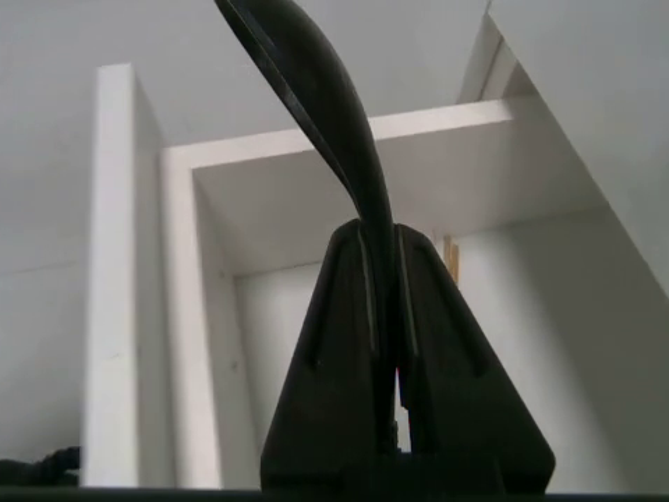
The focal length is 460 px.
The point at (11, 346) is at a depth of 0.745 m.
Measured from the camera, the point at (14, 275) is 0.807 m away.
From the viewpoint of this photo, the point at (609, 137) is 0.171 m away.
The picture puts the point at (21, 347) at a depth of 0.743 m.
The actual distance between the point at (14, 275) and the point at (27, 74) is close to 0.533 m.
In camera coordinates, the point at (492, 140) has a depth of 0.293 m.
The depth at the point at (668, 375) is 0.342 m.
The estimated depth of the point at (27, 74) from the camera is 1.052 m.
